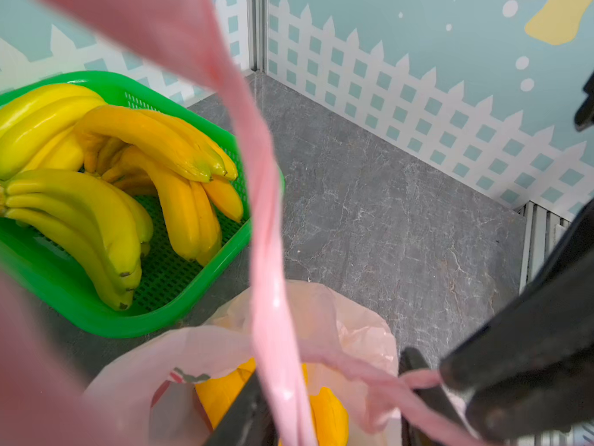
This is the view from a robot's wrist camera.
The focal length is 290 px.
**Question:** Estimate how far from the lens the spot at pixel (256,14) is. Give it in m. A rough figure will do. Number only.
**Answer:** 0.69

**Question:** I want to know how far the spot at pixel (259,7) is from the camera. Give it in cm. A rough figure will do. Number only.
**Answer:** 68

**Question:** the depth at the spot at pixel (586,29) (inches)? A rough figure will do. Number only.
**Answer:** 15

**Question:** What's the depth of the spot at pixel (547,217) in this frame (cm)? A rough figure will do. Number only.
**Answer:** 54

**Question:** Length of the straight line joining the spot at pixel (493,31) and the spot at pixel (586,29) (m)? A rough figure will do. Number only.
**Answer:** 0.13

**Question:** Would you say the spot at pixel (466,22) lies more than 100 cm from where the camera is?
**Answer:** No.

